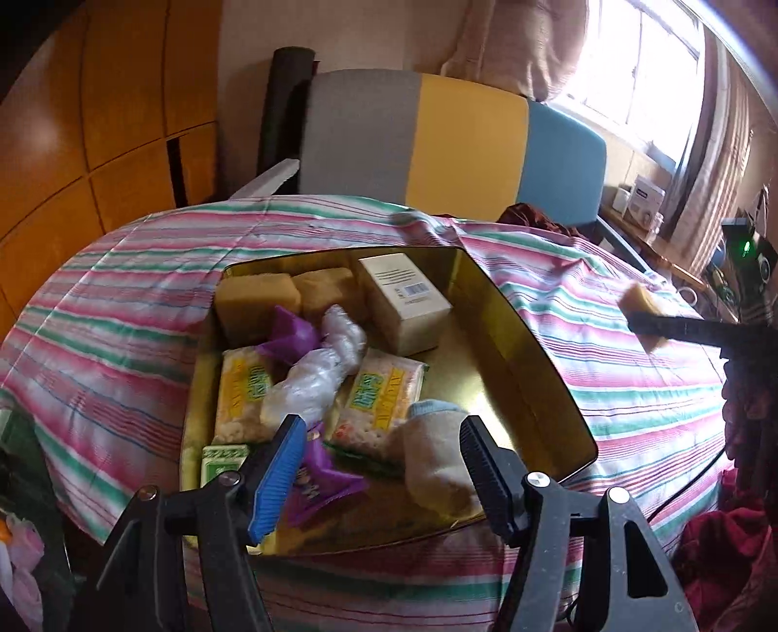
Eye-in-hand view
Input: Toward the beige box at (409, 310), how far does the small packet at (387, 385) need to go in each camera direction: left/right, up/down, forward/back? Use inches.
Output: right by 0.7 in, up by 2.3 in, forward by 0.9 in
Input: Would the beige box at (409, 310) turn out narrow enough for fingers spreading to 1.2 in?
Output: no
